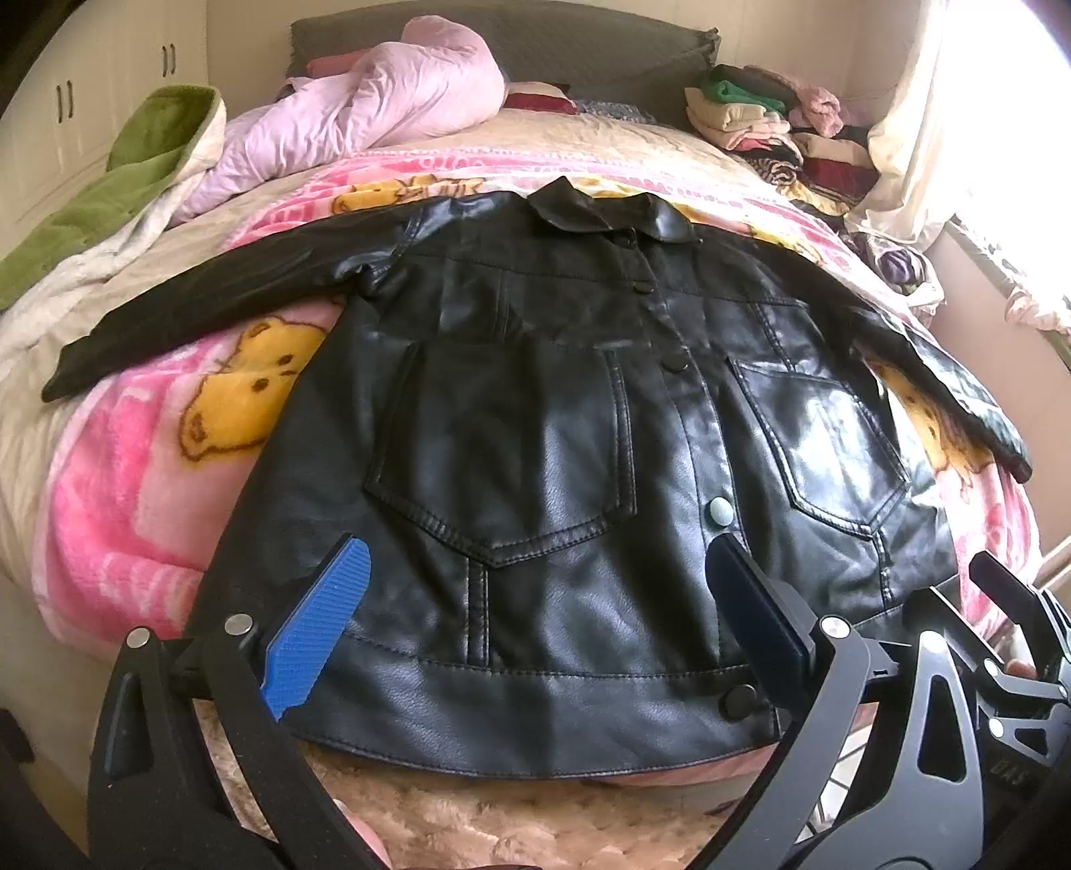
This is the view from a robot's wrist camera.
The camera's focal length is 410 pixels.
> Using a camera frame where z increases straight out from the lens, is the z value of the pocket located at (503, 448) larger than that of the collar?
No
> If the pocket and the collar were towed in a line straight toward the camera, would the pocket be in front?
Yes
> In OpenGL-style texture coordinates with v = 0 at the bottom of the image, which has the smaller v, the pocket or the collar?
The pocket
